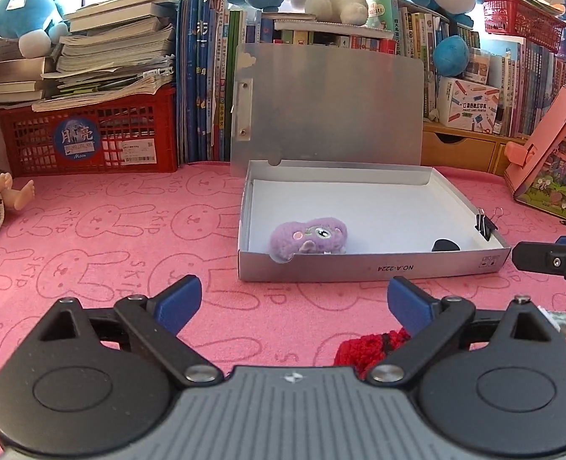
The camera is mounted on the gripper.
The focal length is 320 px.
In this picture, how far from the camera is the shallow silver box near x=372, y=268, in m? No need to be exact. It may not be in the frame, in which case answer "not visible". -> About 0.28m.
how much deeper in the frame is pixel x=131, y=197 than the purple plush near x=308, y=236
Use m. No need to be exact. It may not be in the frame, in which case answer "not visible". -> It's 0.12m farther away.
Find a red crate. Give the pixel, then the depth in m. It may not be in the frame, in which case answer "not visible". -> x=89, y=135, 0.45m
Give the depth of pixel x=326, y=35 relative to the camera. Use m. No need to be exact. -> Somewhere near 0.46m.
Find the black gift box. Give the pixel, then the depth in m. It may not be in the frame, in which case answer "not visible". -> not visible
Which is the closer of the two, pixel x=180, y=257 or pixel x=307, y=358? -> Pixel x=307, y=358 is closer.
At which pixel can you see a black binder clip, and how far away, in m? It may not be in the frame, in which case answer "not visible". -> x=485, y=226, 0.34m
